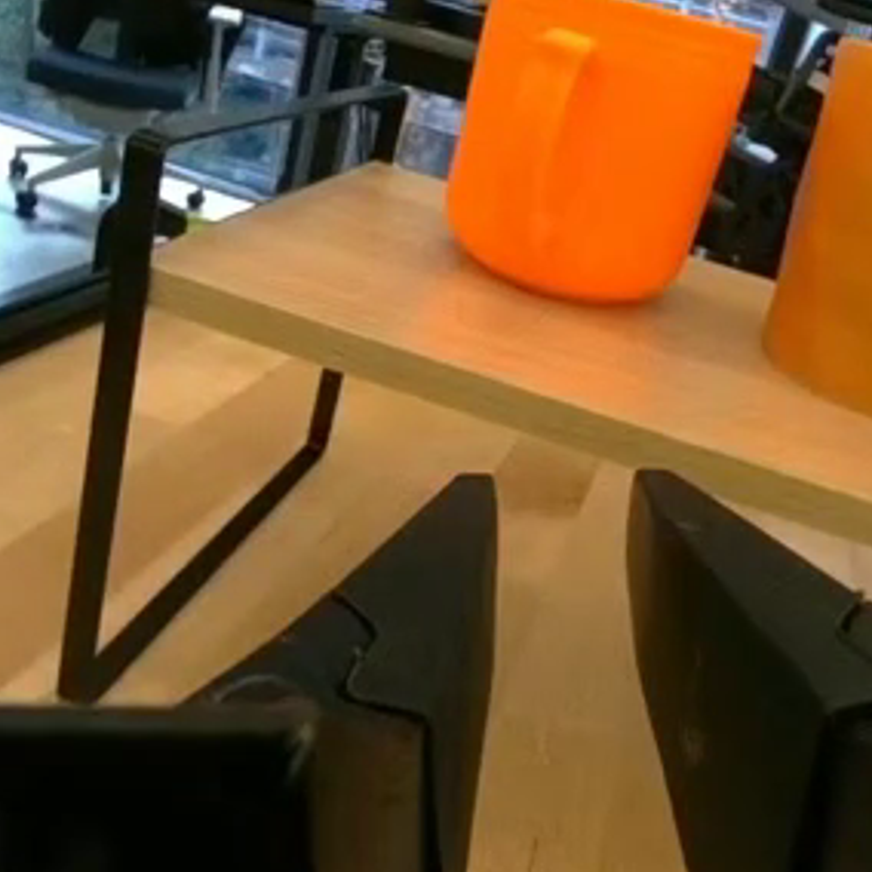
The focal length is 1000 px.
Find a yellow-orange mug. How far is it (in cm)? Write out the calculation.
Position in the image: (606, 90)
Edges: (548, 294), (630, 1)
Apparent size = sqrt((630 - 548)**2 + (294 - 1)**2) = 304 px
Actual size ~ 8.9 cm
Distance = focal length * actual size / apparent size = 1000 * 8.9 / 304 = 29.3 cm
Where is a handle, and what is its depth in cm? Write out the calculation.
Position in the image: (560, 47)
Edges: (536, 247), (559, 27)
Apparent size = sqrt((559 - 536)**2 + (247 - 27)**2) = 221 px
Actual size ~ 6.4 cm
Distance = focal length * actual size / apparent size = 1000 * 6.4 / 221 = 29.0 cm
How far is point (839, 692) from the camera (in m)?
0.07
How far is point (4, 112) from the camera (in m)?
2.94
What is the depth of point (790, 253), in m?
0.30
